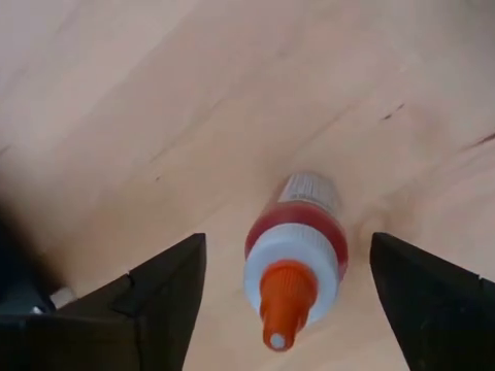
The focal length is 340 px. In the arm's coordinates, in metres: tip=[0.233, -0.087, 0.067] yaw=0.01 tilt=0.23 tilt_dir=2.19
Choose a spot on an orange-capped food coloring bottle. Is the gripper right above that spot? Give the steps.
Orange-capped food coloring bottle: pixel (296, 246)
Where the gripper would land: (278, 247)
Offset right in the picture: about 0.006 m
Offset up in the picture: about 0.005 m
Picture right, in the arm's axes = (cos(yaw), sin(yaw)) = (cos(0.01), sin(0.01)) = (1.000, 0.010)
Picture up, in the arm's axes = (-sin(yaw), cos(yaw)) = (-0.010, 1.000)
Move = offset right * picture right + offset up * picture up = 0.006 * (1.000, 0.010) + 0.005 * (-0.010, 1.000) = (0.006, 0.005) m
Target = tip + move = (0.233, -0.087) + (0.006, 0.005) = (0.239, -0.082) m
Distance to move = sqrt(0.006^2 + 0.005^2) = 0.008 m
Lined up (within 0.02 m)? 0.008 < 0.02, so yes
